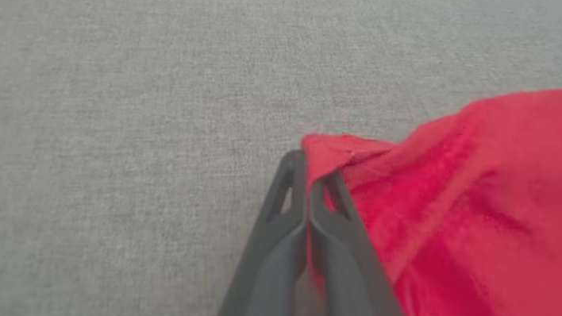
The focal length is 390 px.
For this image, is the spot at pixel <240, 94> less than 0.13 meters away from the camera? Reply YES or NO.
NO
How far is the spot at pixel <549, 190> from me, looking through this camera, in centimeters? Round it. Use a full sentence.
The spot at pixel <549, 190> has a depth from the camera of 14 centimeters.
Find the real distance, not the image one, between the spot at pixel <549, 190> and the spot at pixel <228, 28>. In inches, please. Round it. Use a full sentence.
The spot at pixel <549, 190> and the spot at pixel <228, 28> sit about 6 inches from each other.
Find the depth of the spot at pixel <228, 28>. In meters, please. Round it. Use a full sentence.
The depth of the spot at pixel <228, 28> is 0.20 meters.
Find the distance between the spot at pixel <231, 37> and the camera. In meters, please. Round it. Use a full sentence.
The z-distance from the camera to the spot at pixel <231, 37> is 0.20 meters.
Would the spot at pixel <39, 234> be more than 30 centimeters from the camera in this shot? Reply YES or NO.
NO
